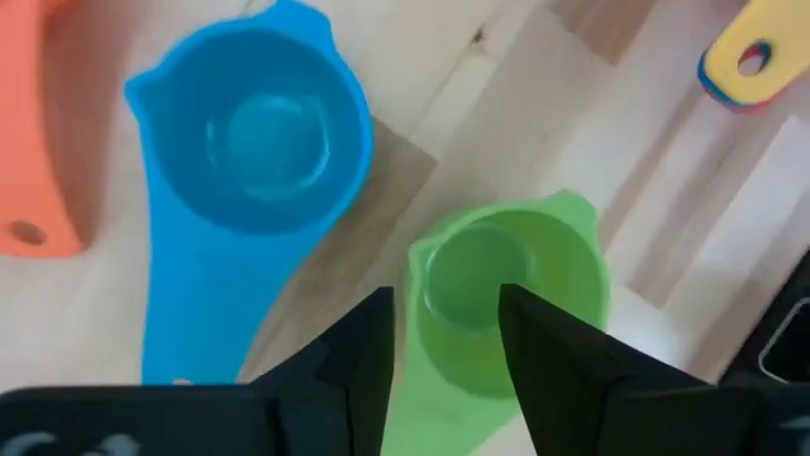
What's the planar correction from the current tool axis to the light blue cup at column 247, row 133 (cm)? left 6.8 cm, up 3.9 cm
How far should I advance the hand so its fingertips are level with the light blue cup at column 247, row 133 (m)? 0.054 m
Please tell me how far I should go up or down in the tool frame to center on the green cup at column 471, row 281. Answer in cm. down 2.2 cm
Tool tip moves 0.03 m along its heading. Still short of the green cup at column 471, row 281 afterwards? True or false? true
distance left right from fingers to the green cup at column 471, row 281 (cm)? right 1.5 cm
